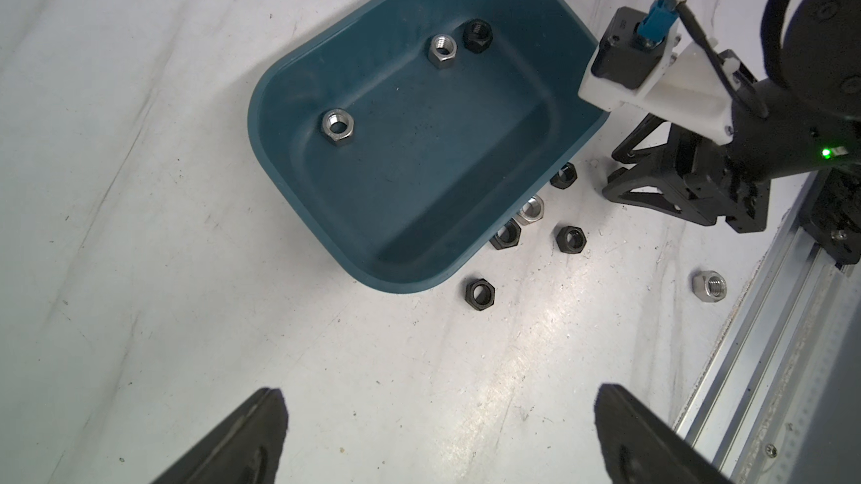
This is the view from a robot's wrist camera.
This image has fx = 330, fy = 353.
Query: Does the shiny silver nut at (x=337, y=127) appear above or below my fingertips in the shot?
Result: Above
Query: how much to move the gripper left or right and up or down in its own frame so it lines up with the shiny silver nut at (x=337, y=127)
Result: Left 70mm and up 24mm
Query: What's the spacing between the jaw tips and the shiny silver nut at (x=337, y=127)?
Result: 215mm
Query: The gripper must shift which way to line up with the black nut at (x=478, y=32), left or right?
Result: Right
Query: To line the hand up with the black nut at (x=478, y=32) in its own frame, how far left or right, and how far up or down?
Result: Right 48mm and up 87mm
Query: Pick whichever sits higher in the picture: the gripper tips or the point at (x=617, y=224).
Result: The point at (x=617, y=224)
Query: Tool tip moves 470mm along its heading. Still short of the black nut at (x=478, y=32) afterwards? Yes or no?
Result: No
